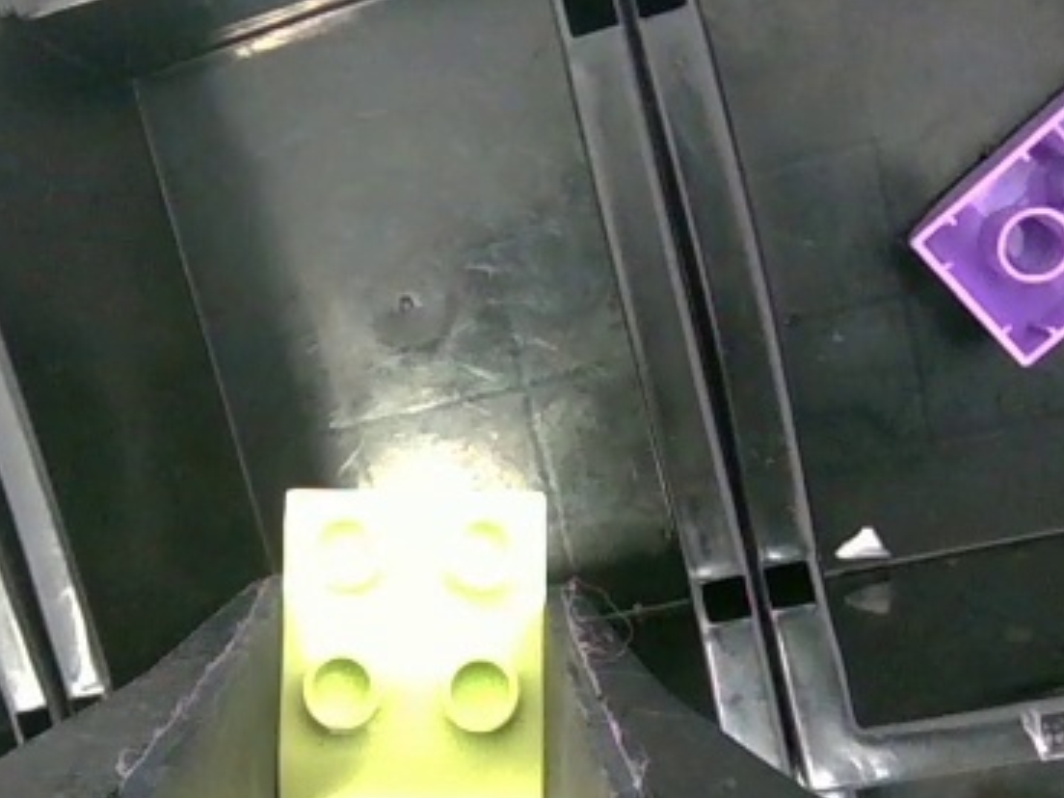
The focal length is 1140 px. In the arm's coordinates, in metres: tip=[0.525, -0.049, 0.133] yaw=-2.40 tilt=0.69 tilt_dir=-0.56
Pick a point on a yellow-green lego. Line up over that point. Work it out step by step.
Yellow-green lego: pixel (412, 683)
Going straight down, the gripper lands at: (415, 615)
Error right in the image ≈ 0.003 m
Error up in the image ≈ -0.004 m
Image right, in the arm's axes = (cos(yaw), sin(yaw)) = (cos(-2.40), sin(-2.40)) = (-0.737, -0.675)
Image up, in the arm's axes = (-sin(yaw), cos(yaw)) = (0.675, -0.737)
Move = error right * image right + error up * image up = 0.003 * (-0.737, -0.675) + (-0.004) * (0.675, -0.737) = (-0.005, 0.001) m
New position = tip + move = (0.525, -0.049) + (-0.005, 0.001) = (0.520, -0.048) m
Length of the move = sqrt((-0.005)^2 + 0.001^2) = 0.005 m
Lined up before moving (within 0.02 m)? 0.005 < 0.02, so yes
